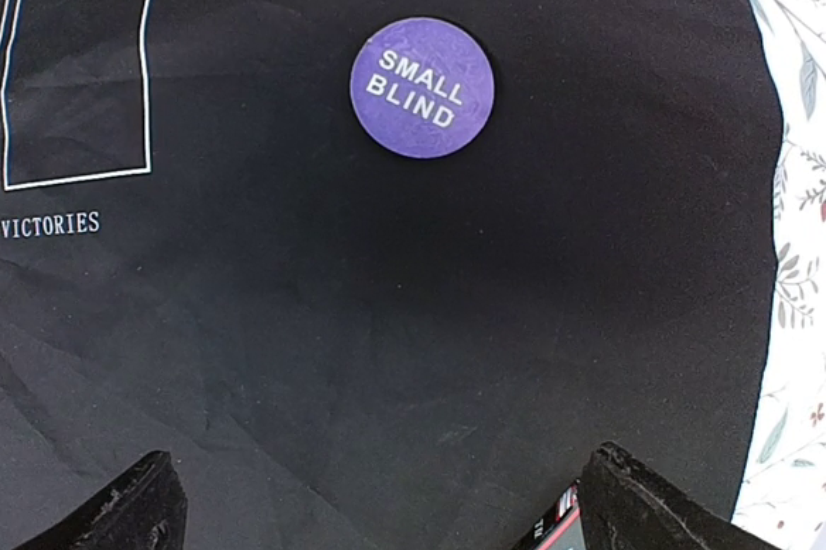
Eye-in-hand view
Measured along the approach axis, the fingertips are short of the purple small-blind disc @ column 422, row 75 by 9.5 centimetres.
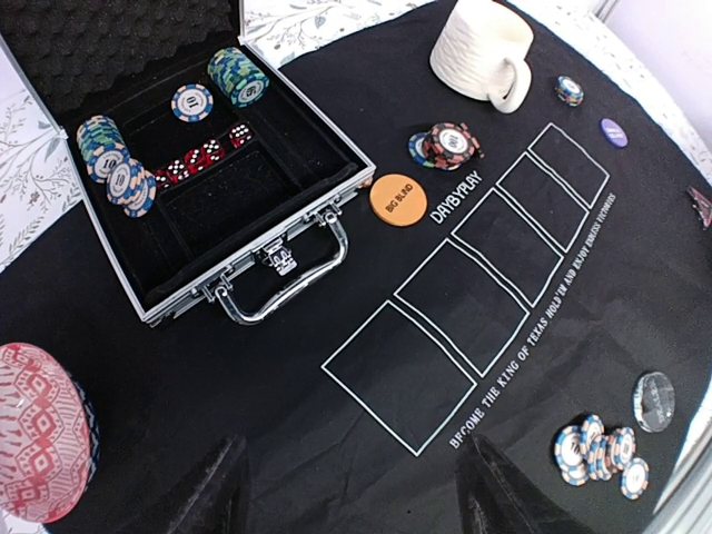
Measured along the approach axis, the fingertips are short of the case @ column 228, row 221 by 20.4 centimetres.
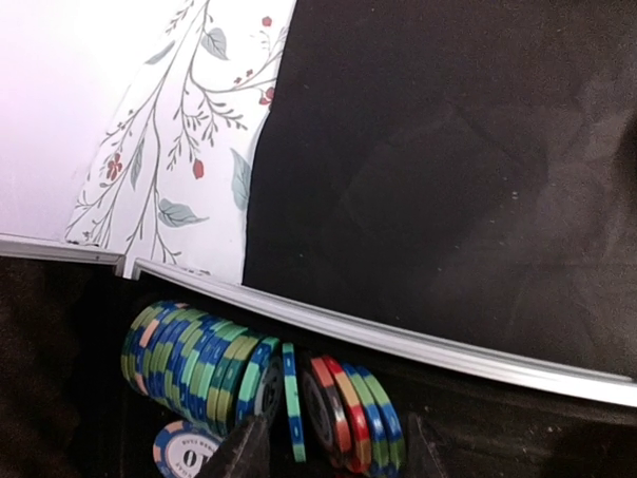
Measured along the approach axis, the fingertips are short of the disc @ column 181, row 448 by 1.4 centimetres.
